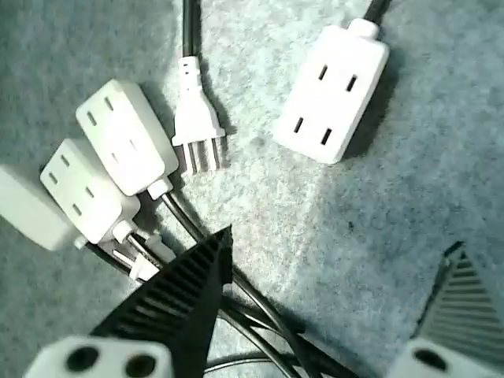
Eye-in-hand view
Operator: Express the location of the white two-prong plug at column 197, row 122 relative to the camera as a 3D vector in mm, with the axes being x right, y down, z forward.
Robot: -25, -31, 165
